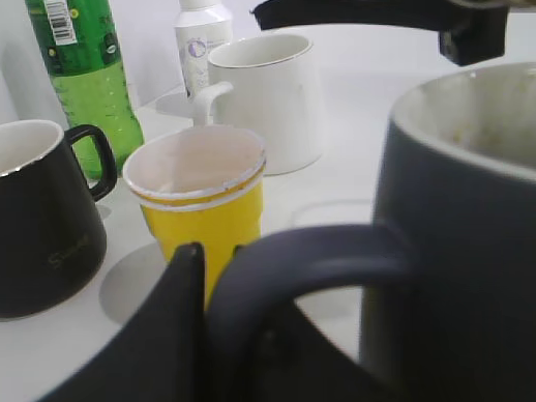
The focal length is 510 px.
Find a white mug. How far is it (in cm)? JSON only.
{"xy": [267, 99], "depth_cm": 37.4}
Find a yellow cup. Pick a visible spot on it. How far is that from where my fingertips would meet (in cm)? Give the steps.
Where the fingertips would meet: at (217, 293), depth ≈ 12.0 cm
Yellow cup: at (197, 193), depth ≈ 23.0 cm
Forward = object depth − fingertip depth = 23.0 − 12.0 = 11.0 cm
Right of the fingertips ≈ -0.6 cm
Down from the fingertips ≈ -1.3 cm
Total distance = √(forward² + right² + down²) = √(11.0² + (-0.6)² + (-1.3)²) = 11.1 cm
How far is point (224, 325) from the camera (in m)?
0.077
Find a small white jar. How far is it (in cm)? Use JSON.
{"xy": [203, 27], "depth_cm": 49.5}
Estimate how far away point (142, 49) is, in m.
0.585
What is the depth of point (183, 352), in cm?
7.4
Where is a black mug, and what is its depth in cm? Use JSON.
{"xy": [13, 212], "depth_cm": 27.4}
